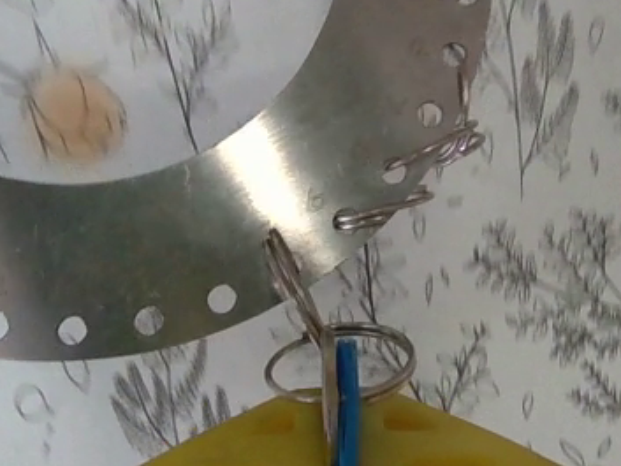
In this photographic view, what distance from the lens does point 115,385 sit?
0.143m

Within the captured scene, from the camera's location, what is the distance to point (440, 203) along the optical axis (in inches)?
5.93

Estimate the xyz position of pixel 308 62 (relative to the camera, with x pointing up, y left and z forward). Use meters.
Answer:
(0.034, 0.000, 0.136)

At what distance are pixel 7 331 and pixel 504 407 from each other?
10.7cm

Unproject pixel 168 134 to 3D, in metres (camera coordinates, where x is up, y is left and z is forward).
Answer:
(0.020, 0.029, 0.137)

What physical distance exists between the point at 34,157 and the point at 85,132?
1.1cm

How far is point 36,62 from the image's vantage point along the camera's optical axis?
5.13 inches

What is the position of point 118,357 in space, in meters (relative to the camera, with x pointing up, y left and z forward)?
(-0.025, 0.038, 0.142)

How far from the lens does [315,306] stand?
148 millimetres

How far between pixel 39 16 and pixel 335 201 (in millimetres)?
68

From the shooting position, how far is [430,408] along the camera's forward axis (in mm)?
84

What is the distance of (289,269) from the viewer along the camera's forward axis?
0.457 feet

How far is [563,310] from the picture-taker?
16.0 centimetres

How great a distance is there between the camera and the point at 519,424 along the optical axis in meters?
0.162

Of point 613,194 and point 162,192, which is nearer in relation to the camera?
point 162,192

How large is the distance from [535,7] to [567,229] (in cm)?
5.1

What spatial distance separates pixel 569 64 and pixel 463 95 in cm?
2.9

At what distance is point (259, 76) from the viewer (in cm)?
13.9

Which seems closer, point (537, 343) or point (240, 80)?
point (240, 80)

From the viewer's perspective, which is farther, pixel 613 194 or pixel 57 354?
pixel 613 194
